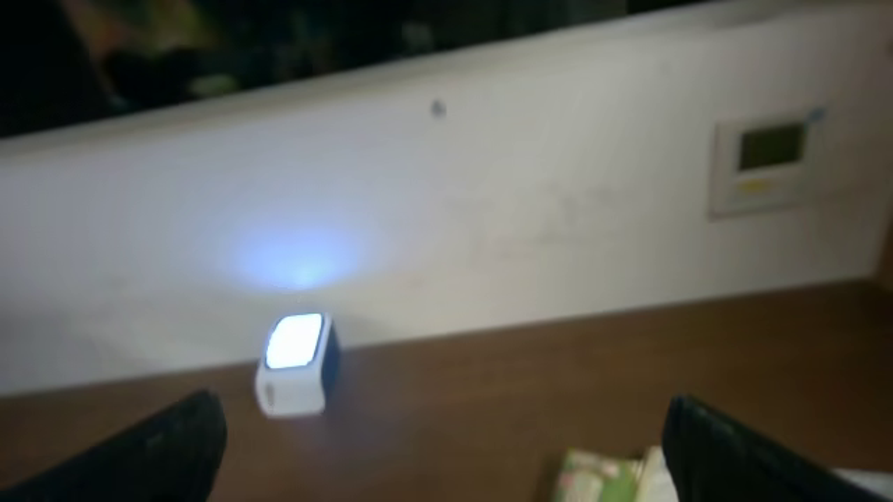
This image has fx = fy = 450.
To fit around the small wall panel at (761, 165), the fingers should spread 0.138 meters.
The 3D distance between the green packet at (600, 478) and the small wall panel at (761, 165) comes to 0.461 meters.
Between the green packet at (600, 478) and the scanner at (292, 366), the object deeper in the scene is the scanner.
